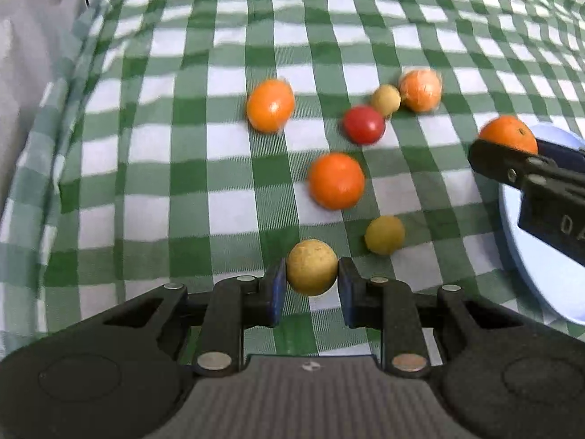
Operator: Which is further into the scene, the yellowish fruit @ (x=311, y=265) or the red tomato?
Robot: red tomato
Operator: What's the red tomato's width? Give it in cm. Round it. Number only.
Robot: 3
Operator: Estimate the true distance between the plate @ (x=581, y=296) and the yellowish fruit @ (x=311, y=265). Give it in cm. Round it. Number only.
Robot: 27
